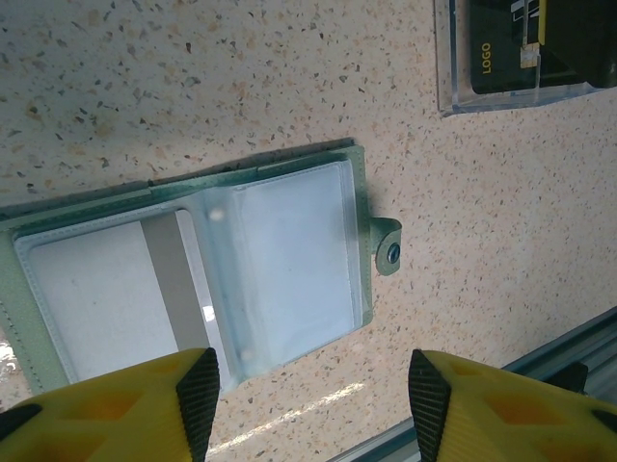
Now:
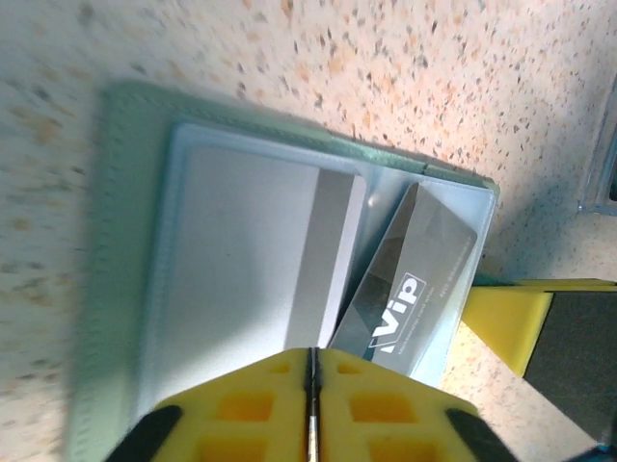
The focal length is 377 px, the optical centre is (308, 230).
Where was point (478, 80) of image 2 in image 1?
[269, 62]
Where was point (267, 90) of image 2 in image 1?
[53, 177]
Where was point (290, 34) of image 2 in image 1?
[48, 130]
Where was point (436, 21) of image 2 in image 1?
[188, 42]
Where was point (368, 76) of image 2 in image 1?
[142, 122]
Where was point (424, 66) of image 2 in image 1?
[197, 84]
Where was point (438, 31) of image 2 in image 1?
[195, 48]
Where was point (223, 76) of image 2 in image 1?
[10, 186]
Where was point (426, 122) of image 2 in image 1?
[226, 125]
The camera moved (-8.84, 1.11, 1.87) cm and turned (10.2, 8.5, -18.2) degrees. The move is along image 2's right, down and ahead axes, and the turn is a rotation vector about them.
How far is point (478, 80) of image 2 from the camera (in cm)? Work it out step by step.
Same point in image 1: (269, 62)
Lens distortion: small
Corrected for the turn = (269, 62) rotated by (-10.2, -8.5, 18.2) degrees = (259, 122)
Shift in x = 259 - 478 = -219 px
Pixels from centre = 259 - 308 = -49 px
Depth = (focal length · move right - pixels from centre · move ahead) / shift = (377 · (-8.84) - (-49) · 1.87) / (-219) = (-3332.68 - (-91.63)) / (-219) = -3241.05 / (-219) = 14.8 cm
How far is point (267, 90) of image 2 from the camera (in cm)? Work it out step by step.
Same point in image 1: (53, 177)
Lens distortion: small
Corrected for the turn = (53, 177) rotated by (-10.2, -8.5, 18.2) degrees = (-5, 149)
Shift in x = -5 - 267 = -272 px
Pixels from centre = -5 - 308 = -313 px
Depth = (focal length · move right - pixels from centre · move ahead) / shift = (377 · (-8.84) - (-313) · 1.87) / (-272) = (-3332.68 - (-585.31)) / (-272) = -2747.37 / (-272) = 10.1 cm
